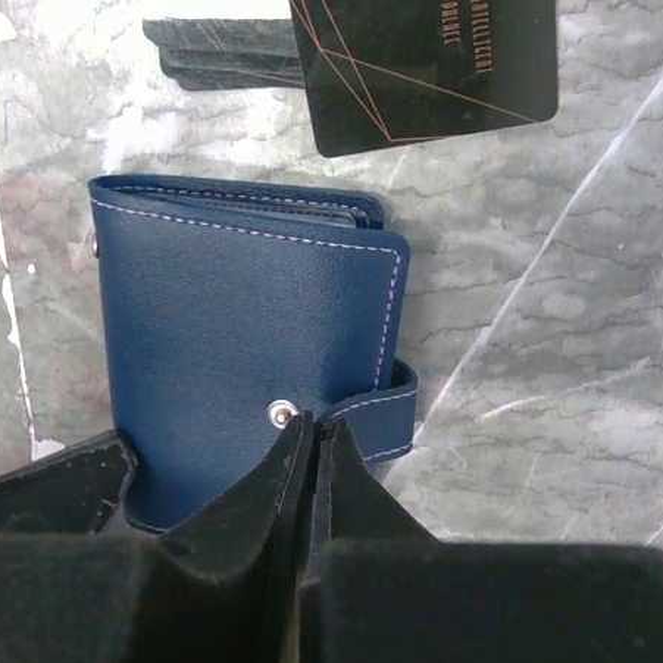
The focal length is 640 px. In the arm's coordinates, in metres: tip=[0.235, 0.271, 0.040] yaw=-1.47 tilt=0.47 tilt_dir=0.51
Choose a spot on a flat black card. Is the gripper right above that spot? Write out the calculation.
Flat black card: at (429, 66)
Where the gripper would land: (330, 405)
Gap right in the image: about 0.020 m
Gap up in the image: about 0.077 m
Image right, in the arm's axes = (cos(yaw), sin(yaw)) = (cos(-1.47), sin(-1.47)) = (0.101, -0.995)
Image up, in the arm's axes = (-sin(yaw), cos(yaw)) = (0.995, 0.101)
Move = gap right * image right + gap up * image up = 0.020 * (0.101, -0.995) + 0.077 * (0.995, 0.101) = (0.079, -0.012) m
New position = tip + move = (0.235, 0.271) + (0.079, -0.012) = (0.314, 0.259) m
Distance to move = sqrt(0.079^2 + (-0.012)^2) = 0.080 m
Lined up (within 0.02 m)? 0.080 >= 0.02, so no
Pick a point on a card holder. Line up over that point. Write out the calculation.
Card holder: at (240, 325)
Where the gripper would land: (330, 405)
Gap right in the image: about -0.022 m
Gap up in the image: about 0.019 m
Image right, in the arm's axes = (cos(yaw), sin(yaw)) = (cos(-1.47), sin(-1.47)) = (0.101, -0.995)
Image up, in the arm's axes = (-sin(yaw), cos(yaw)) = (0.995, 0.101)
Move = gap right * image right + gap up * image up = -0.022 * (0.101, -0.995) + 0.019 * (0.995, 0.101) = (0.017, 0.024) m
New position = tip + move = (0.235, 0.271) + (0.017, 0.024) = (0.252, 0.295) m
Distance to move = sqrt(0.017^2 + 0.024^2) = 0.029 m
Lined up before moving (within 0.02 m)? 0.029 >= 0.02, so no
